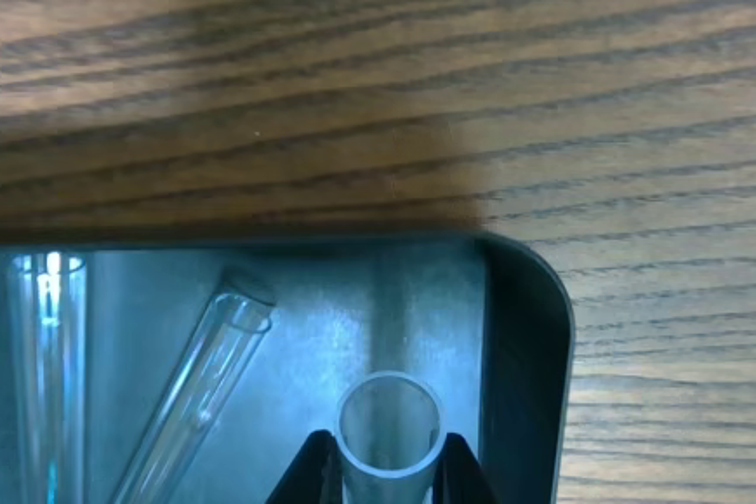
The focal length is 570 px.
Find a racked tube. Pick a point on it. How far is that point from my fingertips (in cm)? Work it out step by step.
Where the fingertips would meet: pixel (393, 462), depth: about 9.8 cm
Racked tube: pixel (46, 273), depth: about 14.9 cm
Forward = object depth - fingertip depth = 14.9 - 9.8 = 5.1 cm
Right of the fingertips: about -9.2 cm
Down from the fingertips: about -3.4 cm
Distance = sqrt(forward^2 + right^2 + down^2) = sqrt(5.1^2 + (-9.2)^2 + (-3.4)^2) = 11.1 cm
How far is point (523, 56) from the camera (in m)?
0.14
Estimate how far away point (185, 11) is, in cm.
13.1
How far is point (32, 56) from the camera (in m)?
0.13
